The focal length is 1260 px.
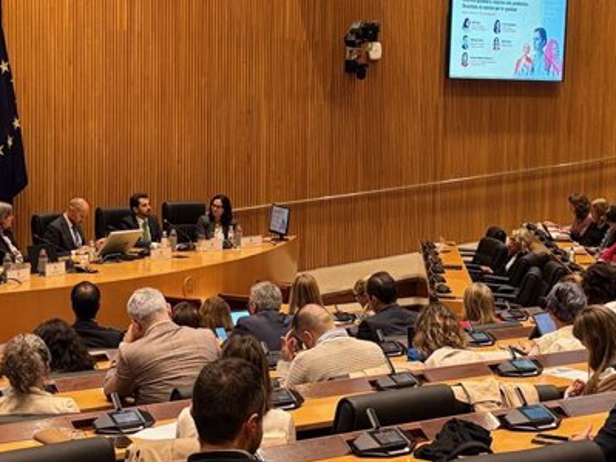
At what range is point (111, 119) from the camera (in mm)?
12551

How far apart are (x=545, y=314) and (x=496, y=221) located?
32.1 ft

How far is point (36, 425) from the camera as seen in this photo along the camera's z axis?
180 inches

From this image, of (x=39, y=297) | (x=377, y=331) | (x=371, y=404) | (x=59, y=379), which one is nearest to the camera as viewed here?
(x=371, y=404)

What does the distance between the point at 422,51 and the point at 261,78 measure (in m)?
2.50

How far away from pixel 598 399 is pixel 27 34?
831cm

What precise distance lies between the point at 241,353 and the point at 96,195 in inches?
321

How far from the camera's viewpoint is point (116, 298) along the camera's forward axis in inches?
386

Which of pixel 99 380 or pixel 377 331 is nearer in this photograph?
pixel 99 380

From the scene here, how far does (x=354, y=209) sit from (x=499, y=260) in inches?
112

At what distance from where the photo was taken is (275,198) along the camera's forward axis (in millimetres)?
14067

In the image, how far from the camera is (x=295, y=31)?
1408 cm

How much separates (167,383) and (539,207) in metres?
12.1

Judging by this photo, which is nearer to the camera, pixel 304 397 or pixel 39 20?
pixel 304 397

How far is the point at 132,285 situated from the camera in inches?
389

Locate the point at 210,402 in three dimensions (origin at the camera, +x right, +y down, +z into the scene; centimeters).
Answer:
(-24, 42, 305)

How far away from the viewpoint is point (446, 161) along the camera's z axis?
52.0 feet

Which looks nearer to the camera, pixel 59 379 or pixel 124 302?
pixel 59 379

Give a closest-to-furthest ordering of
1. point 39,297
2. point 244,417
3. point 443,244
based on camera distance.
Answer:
point 244,417, point 39,297, point 443,244

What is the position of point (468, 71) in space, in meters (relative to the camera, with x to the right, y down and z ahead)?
(2.01, -1.99, 15.77)

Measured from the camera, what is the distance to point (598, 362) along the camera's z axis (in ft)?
16.7

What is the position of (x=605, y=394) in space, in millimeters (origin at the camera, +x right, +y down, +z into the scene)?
(1156, 635, 4868)

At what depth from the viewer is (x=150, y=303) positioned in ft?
19.4
